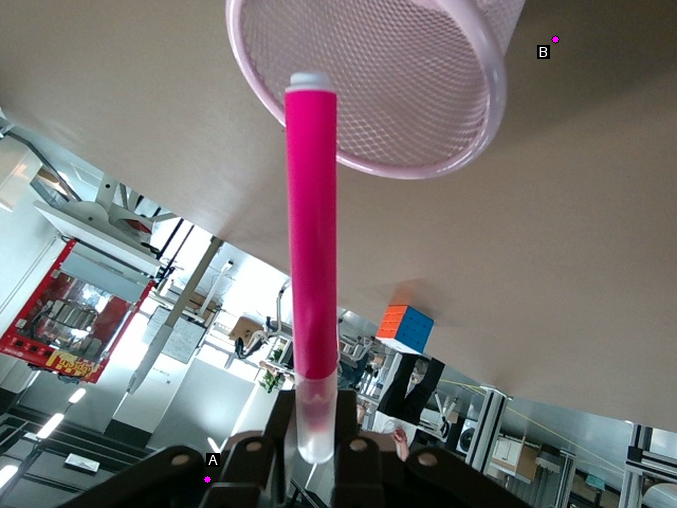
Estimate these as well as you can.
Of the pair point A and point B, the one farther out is point B.
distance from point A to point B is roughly 21.8 centimeters
